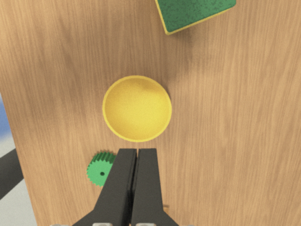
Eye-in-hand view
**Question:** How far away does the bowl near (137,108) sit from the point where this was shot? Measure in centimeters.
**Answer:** It's about 24.0 cm away.

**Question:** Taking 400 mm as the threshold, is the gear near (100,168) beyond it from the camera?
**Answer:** No

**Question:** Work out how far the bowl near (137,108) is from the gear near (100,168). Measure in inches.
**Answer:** Best guess: 3.9 in.

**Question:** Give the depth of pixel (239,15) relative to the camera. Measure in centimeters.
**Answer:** Roughly 20.5 cm from the viewpoint.

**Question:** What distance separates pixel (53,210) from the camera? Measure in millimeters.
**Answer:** 306 mm.

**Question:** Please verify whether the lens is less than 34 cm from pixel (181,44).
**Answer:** Yes

